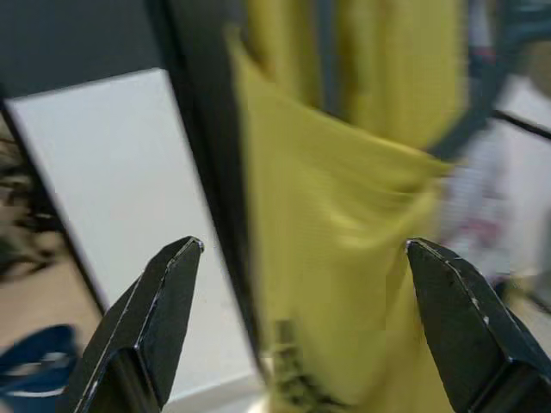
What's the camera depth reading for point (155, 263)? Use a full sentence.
Along the camera's viewing axis, point (155, 263) is 0.086 m out.
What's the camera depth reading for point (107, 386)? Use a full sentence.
Along the camera's viewing axis, point (107, 386) is 0.062 m out.
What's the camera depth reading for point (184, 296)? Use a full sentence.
Along the camera's viewing axis, point (184, 296) is 0.092 m out.
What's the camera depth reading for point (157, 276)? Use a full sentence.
Along the camera's viewing axis, point (157, 276) is 0.081 m out.
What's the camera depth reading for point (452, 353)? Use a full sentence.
Along the camera's viewing axis, point (452, 353) is 0.084 m out.
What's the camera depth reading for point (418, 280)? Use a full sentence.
Along the camera's viewing axis, point (418, 280) is 0.101 m out.
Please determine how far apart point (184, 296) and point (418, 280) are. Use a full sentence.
A string stretched from point (184, 296) to point (418, 280) would measure 0.066 m.
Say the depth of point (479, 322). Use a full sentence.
From the viewpoint of this photo, point (479, 322) is 0.073 m away.
